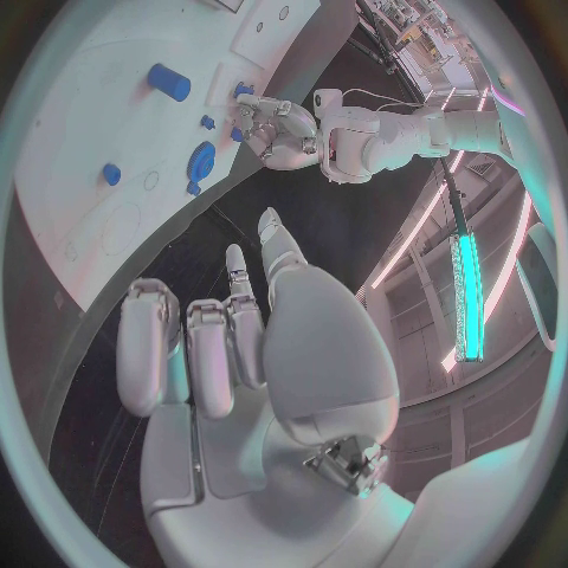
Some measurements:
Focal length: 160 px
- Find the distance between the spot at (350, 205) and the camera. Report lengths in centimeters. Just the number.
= 100.9
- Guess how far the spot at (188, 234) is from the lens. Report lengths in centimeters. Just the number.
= 76.0
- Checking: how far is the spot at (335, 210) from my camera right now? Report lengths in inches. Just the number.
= 40.4
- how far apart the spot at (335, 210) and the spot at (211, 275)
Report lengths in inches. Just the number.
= 34.3
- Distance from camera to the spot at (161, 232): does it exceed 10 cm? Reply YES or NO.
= YES
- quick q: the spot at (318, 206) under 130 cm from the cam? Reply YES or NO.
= YES
